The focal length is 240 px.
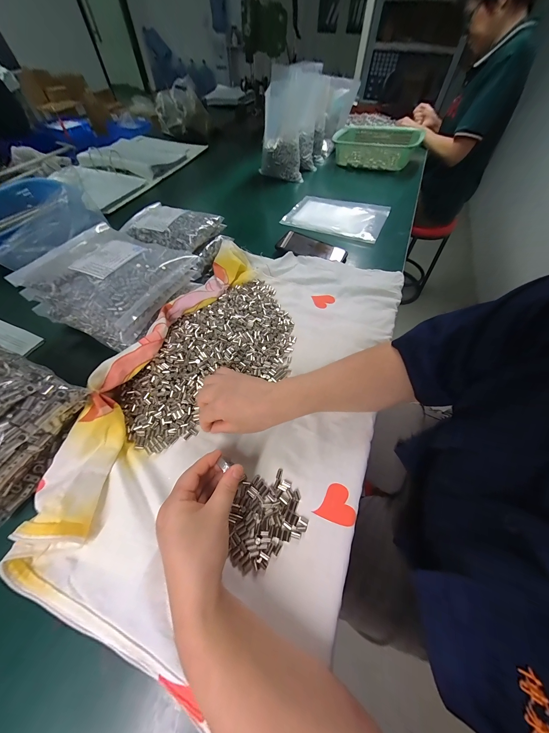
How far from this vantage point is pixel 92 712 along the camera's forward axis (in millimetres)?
201

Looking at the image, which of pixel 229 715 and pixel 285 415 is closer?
pixel 229 715

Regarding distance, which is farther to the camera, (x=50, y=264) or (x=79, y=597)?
(x=50, y=264)

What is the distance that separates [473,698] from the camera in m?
0.165

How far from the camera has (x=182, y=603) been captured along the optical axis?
0.606 feet

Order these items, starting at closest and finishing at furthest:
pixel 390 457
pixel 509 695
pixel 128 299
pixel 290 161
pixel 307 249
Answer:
pixel 509 695, pixel 128 299, pixel 390 457, pixel 307 249, pixel 290 161

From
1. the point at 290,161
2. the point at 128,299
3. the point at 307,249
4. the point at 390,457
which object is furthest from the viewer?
the point at 290,161

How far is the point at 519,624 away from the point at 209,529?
226mm

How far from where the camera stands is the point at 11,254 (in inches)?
14.67

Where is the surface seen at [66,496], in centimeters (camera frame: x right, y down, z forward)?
(-22.2, 13.8, 25.4)

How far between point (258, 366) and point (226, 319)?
0.347ft

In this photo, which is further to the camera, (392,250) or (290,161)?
(290,161)

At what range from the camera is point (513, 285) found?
1.602 m

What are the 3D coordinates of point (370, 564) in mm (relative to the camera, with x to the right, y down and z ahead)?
(153, 314, 379)

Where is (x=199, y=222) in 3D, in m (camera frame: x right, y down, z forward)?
(-0.152, -0.290, 0.481)

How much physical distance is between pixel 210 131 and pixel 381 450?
1467mm

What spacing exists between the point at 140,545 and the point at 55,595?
85mm

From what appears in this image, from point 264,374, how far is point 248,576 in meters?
0.247

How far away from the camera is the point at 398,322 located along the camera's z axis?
1.621 meters

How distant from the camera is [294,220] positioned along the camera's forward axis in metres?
0.673

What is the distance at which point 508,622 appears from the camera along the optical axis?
16.1 centimetres

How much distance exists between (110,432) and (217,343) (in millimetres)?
190

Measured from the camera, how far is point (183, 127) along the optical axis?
1055 millimetres
